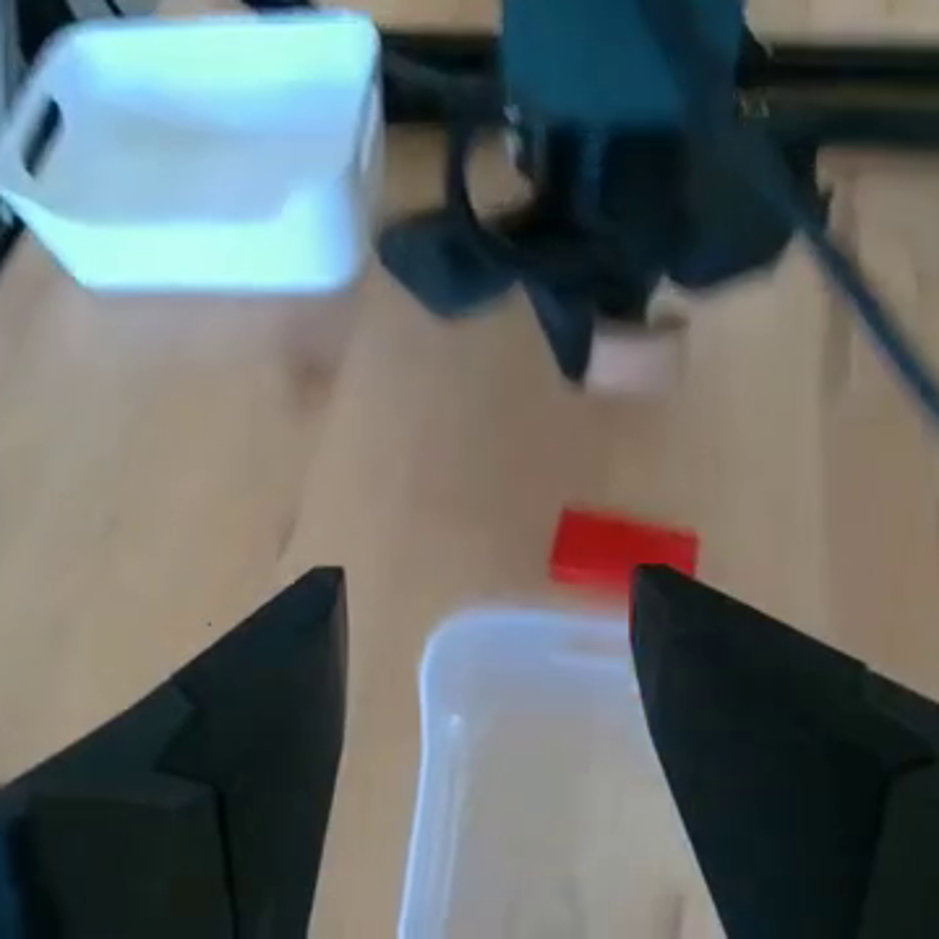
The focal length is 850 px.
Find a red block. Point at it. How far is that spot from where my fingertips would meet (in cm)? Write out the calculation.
Where the fingertips would meet: pixel (500, 607), depth: about 10.9 cm
Red block: pixel (603, 543), depth: about 36.9 cm
Ahead = object depth - fingertip depth = 36.9 - 10.9 = 26.0 cm
Right of the fingertips: about 7.0 cm
Down from the fingertips: about 1.6 cm
Distance = sqrt(ahead^2 + right^2 + down^2) = sqrt(26.0^2 + 7.0^2 + 1.6^2) = 27.0 cm
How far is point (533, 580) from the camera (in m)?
0.376
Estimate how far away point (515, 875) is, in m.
0.316
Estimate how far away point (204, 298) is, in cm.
48.7
